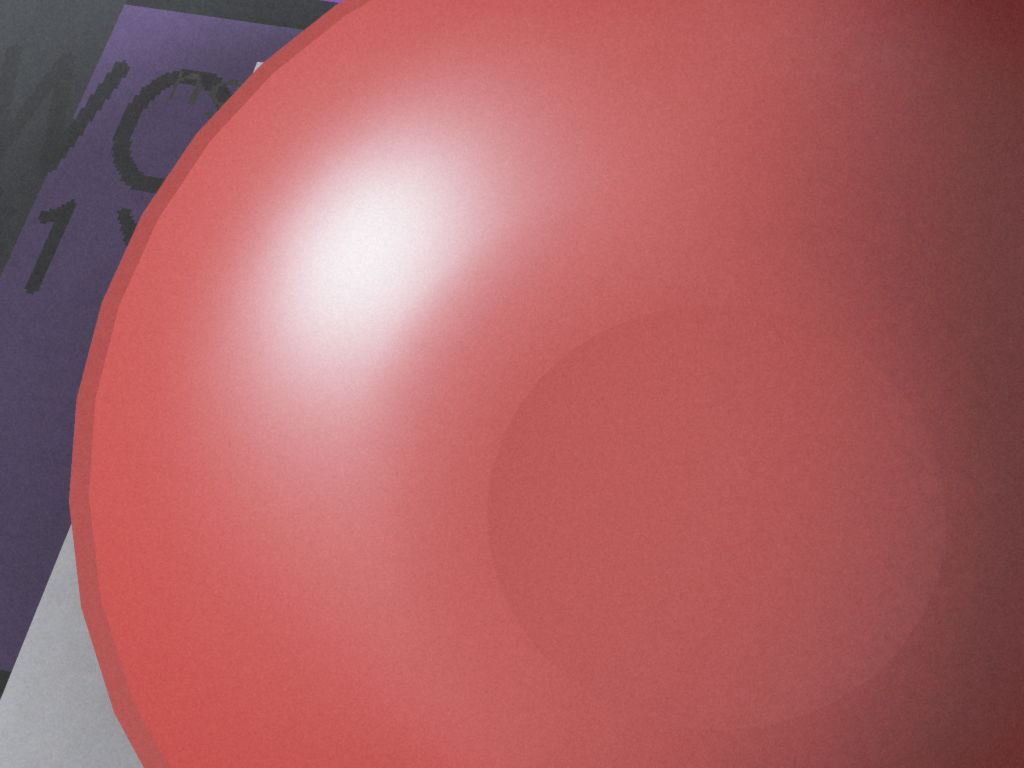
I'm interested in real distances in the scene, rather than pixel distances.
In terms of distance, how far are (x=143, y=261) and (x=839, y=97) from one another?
0.127 m

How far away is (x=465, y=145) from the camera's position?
28.2 cm

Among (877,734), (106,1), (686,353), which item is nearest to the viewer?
(877,734)

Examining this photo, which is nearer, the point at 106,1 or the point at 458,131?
the point at 458,131

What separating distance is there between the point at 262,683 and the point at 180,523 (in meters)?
0.029

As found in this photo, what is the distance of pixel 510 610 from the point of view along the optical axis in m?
0.261

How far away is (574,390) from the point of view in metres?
0.278

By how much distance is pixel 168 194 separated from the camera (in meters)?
0.249

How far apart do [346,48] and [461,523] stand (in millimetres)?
85

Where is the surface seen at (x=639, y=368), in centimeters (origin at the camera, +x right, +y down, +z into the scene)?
(2.3, -0.3, 27.9)

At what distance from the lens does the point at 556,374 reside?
28.0cm

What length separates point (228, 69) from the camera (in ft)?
1.066

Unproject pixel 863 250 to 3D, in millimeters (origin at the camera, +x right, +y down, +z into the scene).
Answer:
(64, -24, 281)

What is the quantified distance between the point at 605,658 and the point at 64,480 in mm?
107

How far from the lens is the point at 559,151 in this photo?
0.286 metres

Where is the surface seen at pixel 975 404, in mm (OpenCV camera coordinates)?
(80, 4, 267)

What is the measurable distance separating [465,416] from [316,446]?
2.8 cm

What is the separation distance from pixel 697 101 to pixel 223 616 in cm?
12.7

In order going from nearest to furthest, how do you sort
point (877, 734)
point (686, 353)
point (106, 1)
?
point (877, 734) < point (686, 353) < point (106, 1)

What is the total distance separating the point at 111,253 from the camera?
0.307 m

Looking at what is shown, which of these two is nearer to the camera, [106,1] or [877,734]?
[877,734]

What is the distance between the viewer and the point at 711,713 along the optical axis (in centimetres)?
25.0

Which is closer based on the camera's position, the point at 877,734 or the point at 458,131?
the point at 877,734
